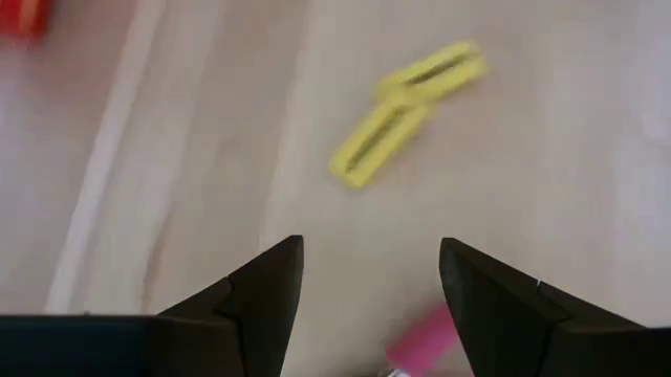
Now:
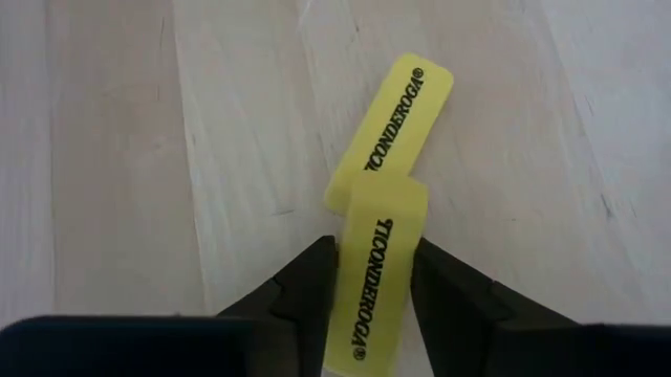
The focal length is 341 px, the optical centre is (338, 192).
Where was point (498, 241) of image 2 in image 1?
[463, 162]
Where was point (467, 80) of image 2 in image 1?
[484, 68]
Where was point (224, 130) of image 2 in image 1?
[334, 41]
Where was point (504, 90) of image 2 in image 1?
[503, 83]
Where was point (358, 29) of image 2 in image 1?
[432, 14]
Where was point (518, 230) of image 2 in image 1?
[477, 161]
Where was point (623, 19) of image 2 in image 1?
[592, 70]
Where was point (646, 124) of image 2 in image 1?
[576, 134]
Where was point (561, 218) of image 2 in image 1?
[504, 164]
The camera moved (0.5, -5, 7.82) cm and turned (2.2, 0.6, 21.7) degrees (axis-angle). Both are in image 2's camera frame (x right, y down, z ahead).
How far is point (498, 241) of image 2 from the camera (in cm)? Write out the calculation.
Match in image 1: (463, 162)
Lens distortion: small
Without the rotation = (463, 162) rotated by (-2.2, -0.6, -21.7) degrees = (441, 132)
Parallax in y = 132 - 241 = -109 px
Pixels from centre = 132 - 192 = -60 px
Depth = (focal length · move down - pixels from centre · move ahead) / parallax = (341 · (-5) - (-60) · 7.82) / (-109) = (-1705 - (-469.2)) / (-109) = -1235.8 / (-109) = 11.3 cm
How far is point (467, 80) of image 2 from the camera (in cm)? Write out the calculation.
Match in image 1: (484, 68)
Lens distortion: small
Without the rotation = (484, 68) rotated by (-2.2, -0.6, -21.7) degrees = (425, 39)
Parallax in x = 425 - 467 = -42 px
Pixels from centre = 425 - 338 = 87 px
Depth = (focal length · move right - pixels from centre · move ahead) / parallax = (341 · 0.5 - 87 · 7.82) / (-42) = (170.5 - 680.34) / (-42) = -509.84 / (-42) = 12.1 cm
